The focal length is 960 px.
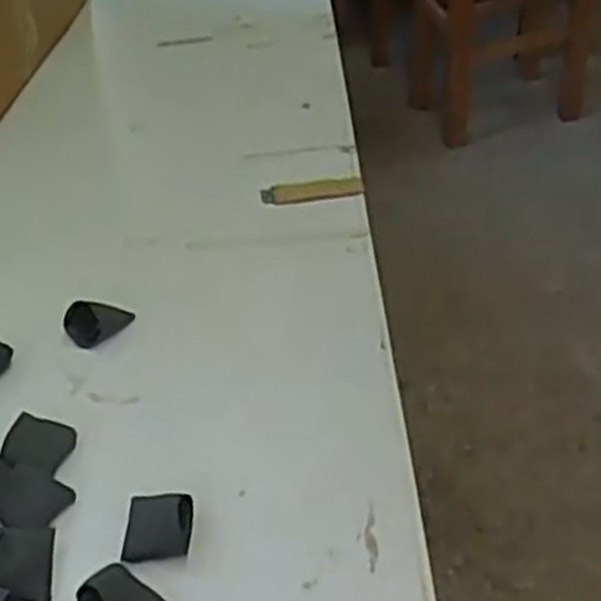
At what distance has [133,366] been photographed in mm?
591

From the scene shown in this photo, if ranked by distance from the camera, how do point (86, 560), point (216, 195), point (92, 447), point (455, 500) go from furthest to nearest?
point (455, 500) > point (216, 195) > point (92, 447) > point (86, 560)

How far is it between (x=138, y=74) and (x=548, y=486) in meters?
0.889

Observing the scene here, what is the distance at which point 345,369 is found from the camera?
59.8cm

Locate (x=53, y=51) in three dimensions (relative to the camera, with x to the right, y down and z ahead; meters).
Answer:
(-0.231, -0.232, 0.901)

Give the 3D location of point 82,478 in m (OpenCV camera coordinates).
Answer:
(-0.124, 0.101, 0.533)

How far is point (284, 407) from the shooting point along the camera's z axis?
1.873ft

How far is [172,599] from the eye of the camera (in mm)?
469

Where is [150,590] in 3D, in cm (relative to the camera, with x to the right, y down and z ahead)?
(-7.5, 14.6, 47.3)

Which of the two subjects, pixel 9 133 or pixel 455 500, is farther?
pixel 455 500

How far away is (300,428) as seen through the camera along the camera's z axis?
1.848ft

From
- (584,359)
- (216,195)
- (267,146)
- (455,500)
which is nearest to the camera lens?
(216,195)

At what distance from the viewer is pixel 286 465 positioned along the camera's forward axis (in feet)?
1.762

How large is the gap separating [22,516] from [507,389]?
114.6 cm

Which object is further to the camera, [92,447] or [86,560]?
[92,447]

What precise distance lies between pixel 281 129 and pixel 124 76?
0.177 metres

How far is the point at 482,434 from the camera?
4.925 feet

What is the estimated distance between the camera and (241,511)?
0.515m

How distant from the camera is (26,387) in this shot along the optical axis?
0.602m

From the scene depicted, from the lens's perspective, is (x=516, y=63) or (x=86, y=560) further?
(x=516, y=63)

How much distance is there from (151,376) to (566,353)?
3.813 feet

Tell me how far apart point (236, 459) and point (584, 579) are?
94.0 centimetres

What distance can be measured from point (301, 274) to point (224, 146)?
0.674 ft
